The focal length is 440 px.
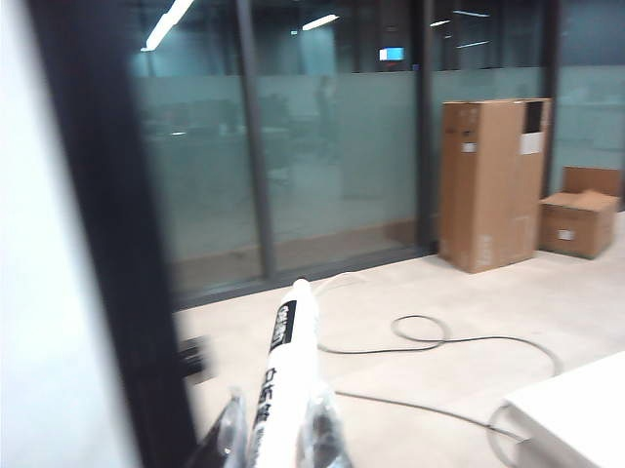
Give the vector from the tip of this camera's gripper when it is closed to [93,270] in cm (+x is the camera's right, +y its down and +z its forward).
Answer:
(-8.7, -2.1, 9.5)

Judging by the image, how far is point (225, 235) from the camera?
2372 millimetres

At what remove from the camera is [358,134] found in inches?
102.43

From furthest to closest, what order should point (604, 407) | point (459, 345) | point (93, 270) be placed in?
1. point (459, 345)
2. point (604, 407)
3. point (93, 270)

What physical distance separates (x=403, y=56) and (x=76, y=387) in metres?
2.72

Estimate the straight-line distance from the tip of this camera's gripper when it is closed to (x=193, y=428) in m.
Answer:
0.15

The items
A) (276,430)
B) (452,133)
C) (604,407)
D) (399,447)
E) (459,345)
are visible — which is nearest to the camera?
(276,430)

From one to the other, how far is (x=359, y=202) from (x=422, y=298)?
700 mm

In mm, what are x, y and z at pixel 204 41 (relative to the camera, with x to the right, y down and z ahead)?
(-535, -903, 2104)

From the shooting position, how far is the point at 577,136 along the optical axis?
3219 mm

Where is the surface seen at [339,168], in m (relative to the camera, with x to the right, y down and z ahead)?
(0.124, -0.378, 2.594)

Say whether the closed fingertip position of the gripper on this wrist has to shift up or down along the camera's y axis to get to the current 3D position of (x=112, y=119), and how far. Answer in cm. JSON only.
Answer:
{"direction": "up", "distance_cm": 8.0}

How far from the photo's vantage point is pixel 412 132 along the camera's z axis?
2.78m

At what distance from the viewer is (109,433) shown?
0.711ft

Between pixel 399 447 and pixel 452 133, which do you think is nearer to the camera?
pixel 399 447

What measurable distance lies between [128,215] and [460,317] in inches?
87.47

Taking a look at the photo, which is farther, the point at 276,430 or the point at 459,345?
the point at 459,345

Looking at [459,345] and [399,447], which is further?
[459,345]

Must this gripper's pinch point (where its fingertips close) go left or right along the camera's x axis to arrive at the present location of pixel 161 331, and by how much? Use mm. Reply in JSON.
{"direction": "left", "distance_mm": 61}

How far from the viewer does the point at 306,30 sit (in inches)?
91.06

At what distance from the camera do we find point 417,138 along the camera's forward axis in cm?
280.9

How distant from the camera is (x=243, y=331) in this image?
2099 mm

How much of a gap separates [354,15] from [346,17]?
5.7 centimetres

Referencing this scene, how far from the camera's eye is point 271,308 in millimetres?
2331

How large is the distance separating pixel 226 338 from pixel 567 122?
2744 mm

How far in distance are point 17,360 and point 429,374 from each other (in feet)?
5.64

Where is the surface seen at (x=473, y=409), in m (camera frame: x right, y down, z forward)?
(0.532, 0.607, 1.532)
